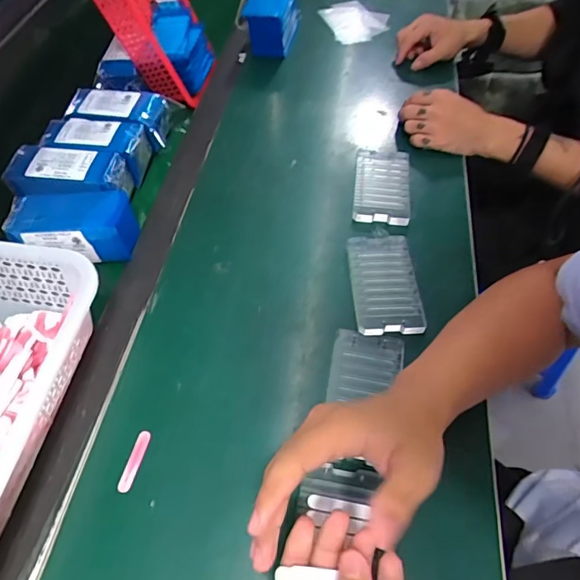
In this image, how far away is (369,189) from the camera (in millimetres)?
584

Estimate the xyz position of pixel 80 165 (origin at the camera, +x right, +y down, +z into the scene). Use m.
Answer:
(-0.246, -0.146, 0.539)

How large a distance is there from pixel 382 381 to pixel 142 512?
0.23m

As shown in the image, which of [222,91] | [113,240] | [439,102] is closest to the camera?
[113,240]

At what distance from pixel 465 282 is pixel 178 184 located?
0.37 m

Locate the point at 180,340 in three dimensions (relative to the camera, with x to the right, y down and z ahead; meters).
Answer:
(-0.112, 0.051, 0.467)

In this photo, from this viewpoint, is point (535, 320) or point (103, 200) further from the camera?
point (103, 200)

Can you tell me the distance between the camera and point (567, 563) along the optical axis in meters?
0.36

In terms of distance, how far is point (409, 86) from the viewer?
2.474ft

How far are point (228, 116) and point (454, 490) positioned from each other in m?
0.59

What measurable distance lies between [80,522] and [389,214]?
44.3 cm

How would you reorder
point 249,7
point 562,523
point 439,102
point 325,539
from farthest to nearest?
point 249,7 > point 439,102 > point 562,523 > point 325,539

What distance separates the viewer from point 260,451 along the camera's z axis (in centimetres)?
40.8

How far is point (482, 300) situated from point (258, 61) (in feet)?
2.00

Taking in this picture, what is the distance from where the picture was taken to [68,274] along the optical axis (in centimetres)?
44.4

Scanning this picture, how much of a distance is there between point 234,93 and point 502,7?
36.76 inches

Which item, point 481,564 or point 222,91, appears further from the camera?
point 222,91

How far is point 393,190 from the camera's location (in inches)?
22.94

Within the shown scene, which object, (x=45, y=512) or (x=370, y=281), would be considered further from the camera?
(x=370, y=281)

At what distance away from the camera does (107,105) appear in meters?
0.61

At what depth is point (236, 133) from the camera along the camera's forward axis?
670 mm

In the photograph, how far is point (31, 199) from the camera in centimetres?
52.0

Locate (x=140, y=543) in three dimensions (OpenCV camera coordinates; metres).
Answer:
(-0.118, 0.199, 0.362)
